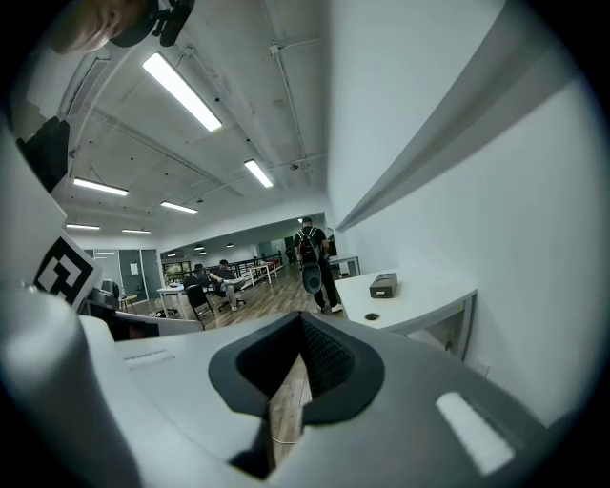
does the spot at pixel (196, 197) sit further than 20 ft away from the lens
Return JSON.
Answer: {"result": false}
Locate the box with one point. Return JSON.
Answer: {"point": [383, 283]}
